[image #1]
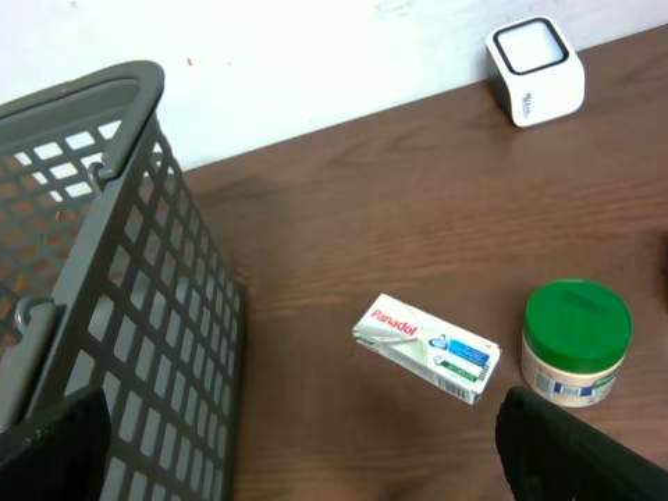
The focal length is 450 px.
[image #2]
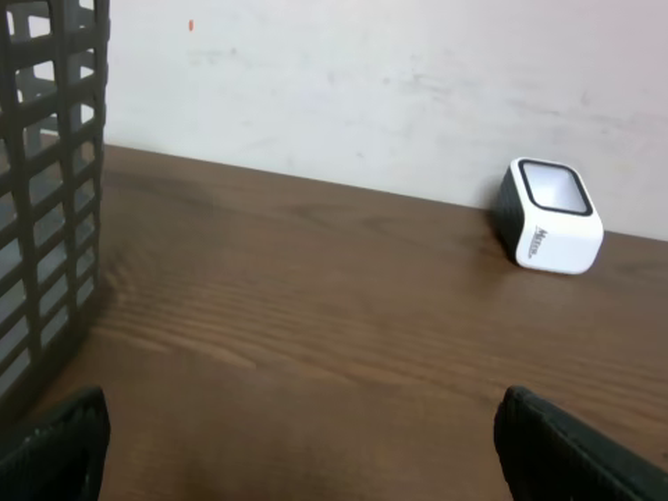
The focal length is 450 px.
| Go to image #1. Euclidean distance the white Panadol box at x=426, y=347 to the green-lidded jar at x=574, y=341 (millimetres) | 119 |
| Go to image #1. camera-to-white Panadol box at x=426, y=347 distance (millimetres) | 391 |
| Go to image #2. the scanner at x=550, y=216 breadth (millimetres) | 121 |
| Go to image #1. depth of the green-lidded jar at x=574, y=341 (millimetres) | 302 |
